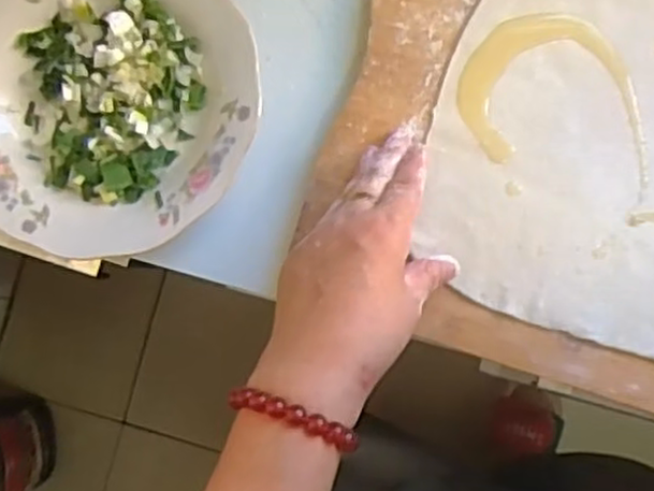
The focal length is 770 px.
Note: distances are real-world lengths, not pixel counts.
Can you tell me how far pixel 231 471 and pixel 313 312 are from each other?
0.09 metres

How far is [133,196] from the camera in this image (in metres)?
0.49

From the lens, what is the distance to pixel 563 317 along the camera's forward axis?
461 millimetres

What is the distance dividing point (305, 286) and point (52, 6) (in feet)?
0.84

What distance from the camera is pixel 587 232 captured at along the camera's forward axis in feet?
1.52

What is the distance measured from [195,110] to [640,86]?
10.80 inches

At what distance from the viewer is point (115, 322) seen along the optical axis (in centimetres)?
132.0

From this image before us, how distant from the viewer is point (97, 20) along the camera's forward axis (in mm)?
488

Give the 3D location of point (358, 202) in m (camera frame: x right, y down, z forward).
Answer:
(0.017, -0.023, 0.420)

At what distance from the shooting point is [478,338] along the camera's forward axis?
18.38 inches

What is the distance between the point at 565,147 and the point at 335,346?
0.20 metres

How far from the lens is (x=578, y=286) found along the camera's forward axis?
1.520ft

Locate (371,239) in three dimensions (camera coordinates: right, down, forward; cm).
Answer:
(2.3, -0.3, 39.3)

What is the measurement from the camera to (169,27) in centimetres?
48.7

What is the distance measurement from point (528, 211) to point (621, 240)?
5.8cm

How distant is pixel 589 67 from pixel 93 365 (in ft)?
3.47

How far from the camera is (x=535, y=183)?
18.35 inches

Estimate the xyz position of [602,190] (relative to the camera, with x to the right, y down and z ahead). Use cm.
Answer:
(16.8, -3.3, 46.4)
